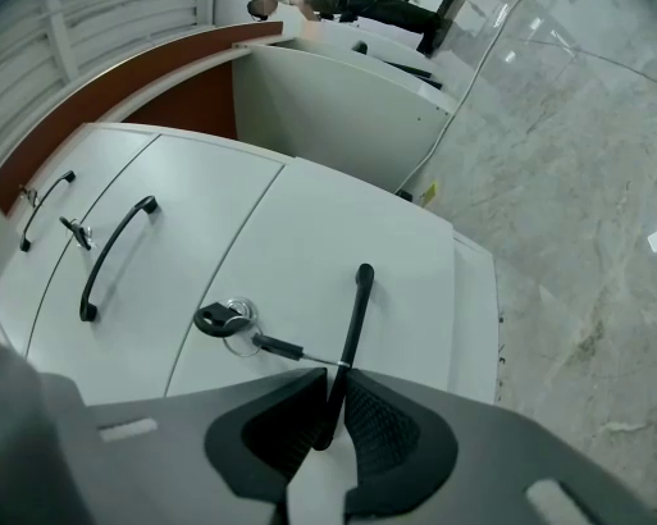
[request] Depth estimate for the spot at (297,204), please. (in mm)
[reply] The spot at (297,204) sits about 167mm away.
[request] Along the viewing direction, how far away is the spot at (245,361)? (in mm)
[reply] 113mm.
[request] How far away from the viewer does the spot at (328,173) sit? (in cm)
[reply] I'd say 18.9cm.
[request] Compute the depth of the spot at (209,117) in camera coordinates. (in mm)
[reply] I'd say 507mm.
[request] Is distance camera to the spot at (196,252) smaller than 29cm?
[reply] Yep
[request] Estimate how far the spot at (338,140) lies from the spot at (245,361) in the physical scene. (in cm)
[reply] I get 72.6cm.
